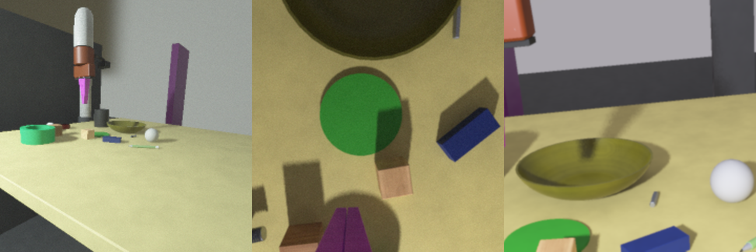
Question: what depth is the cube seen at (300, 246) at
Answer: Approx. 24.6 centimeters.

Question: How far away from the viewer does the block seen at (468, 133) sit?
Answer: Approx. 27.7 centimeters.

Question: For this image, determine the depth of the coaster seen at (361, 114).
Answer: Approx. 27.2 centimeters.

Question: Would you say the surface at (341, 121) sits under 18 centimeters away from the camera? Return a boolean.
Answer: False

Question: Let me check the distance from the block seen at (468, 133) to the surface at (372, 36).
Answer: Approx. 15.4 centimeters.

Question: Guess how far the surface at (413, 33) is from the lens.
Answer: Approx. 24.9 centimeters.

